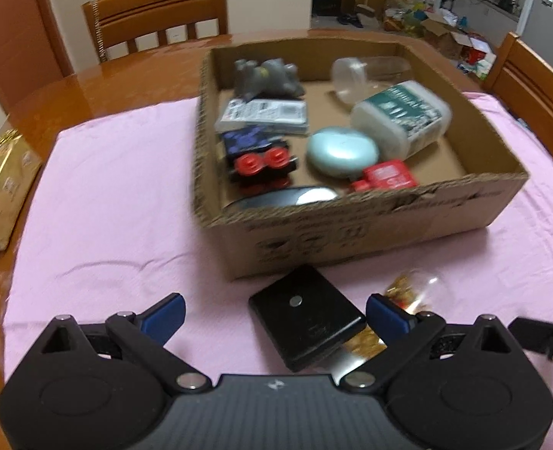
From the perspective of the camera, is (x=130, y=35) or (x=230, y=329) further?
(x=130, y=35)

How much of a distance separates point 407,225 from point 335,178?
0.253 feet

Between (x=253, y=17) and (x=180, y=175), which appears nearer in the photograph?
(x=180, y=175)

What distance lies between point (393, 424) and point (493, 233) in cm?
26.4

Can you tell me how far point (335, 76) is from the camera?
0.294m

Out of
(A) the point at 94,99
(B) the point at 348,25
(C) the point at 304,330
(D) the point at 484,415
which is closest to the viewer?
(D) the point at 484,415

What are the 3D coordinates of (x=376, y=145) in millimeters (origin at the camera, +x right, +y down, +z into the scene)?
(88, -70, 234)

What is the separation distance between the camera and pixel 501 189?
16.4cm

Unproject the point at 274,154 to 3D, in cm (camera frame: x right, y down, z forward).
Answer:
(-0.1, -5.2, 20.5)

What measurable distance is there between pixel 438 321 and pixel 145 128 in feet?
1.101

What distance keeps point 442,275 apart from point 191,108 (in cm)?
32.0

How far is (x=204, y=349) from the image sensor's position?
174 millimetres

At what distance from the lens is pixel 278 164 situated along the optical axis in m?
0.204

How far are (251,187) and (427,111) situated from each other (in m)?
0.173

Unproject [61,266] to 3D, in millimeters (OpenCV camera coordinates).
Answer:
(-193, 37, 202)

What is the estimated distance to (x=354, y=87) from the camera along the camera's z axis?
27.4cm

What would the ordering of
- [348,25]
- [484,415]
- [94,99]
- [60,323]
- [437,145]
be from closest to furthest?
1. [484,415]
2. [60,323]
3. [437,145]
4. [94,99]
5. [348,25]

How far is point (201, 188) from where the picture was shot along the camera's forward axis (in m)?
0.150

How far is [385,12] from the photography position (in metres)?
2.662

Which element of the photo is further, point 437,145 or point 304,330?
point 437,145

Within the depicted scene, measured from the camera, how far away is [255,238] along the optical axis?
155mm

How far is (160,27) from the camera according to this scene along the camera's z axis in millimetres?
583

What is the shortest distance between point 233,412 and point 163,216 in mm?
207
